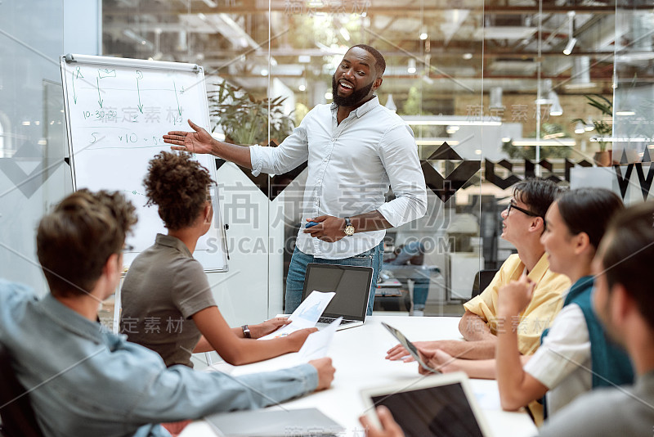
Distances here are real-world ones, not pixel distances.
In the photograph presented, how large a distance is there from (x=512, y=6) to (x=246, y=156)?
283 centimetres

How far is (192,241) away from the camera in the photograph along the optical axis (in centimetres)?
152

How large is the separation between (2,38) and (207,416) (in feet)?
7.96

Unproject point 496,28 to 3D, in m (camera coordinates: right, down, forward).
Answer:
(1.31, -1.47, 4.17)

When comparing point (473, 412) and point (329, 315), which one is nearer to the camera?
point (473, 412)

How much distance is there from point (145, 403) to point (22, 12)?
8.61ft

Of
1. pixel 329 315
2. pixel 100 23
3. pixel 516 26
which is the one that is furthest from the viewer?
pixel 516 26

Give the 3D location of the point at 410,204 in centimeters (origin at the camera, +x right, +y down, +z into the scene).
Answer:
(36, -6, 228)

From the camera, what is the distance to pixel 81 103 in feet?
8.05

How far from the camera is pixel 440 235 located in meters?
3.91

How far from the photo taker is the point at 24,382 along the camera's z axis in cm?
92

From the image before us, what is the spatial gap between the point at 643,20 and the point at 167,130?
10.8ft

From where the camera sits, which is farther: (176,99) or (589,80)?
(589,80)

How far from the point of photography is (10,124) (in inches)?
105

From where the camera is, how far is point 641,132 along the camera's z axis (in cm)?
343

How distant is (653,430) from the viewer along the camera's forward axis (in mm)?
688

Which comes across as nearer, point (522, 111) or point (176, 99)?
point (176, 99)

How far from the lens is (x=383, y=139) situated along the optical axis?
233 centimetres

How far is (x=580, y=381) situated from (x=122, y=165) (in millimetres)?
2076

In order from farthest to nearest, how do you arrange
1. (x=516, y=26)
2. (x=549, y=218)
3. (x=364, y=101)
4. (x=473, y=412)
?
1. (x=516, y=26)
2. (x=364, y=101)
3. (x=549, y=218)
4. (x=473, y=412)

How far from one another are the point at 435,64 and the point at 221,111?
164 cm

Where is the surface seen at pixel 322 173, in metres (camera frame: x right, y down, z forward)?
(-0.02, -0.20, 2.38)

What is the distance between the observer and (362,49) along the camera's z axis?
2.41m
